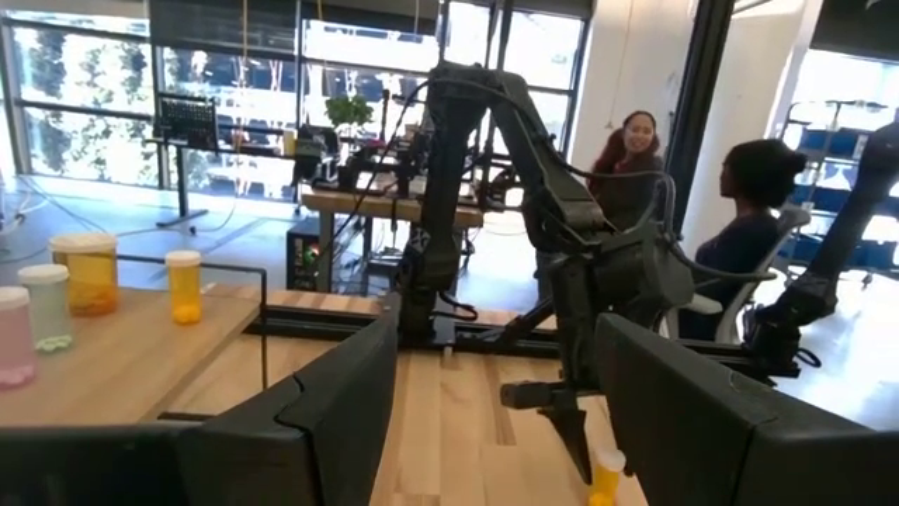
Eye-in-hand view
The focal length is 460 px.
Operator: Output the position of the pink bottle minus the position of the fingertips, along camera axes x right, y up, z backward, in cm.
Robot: -29.0, -3.7, -17.9
